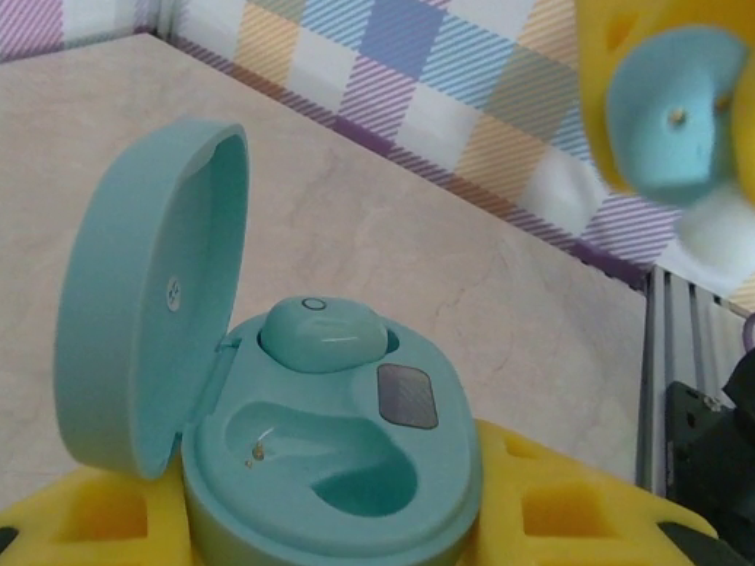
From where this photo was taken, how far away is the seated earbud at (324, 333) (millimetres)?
about 92 millimetres
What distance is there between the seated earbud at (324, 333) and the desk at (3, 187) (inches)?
about 17.9 inches
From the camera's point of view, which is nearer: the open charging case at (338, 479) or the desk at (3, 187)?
the open charging case
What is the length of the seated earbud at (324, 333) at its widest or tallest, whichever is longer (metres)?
about 0.021 metres
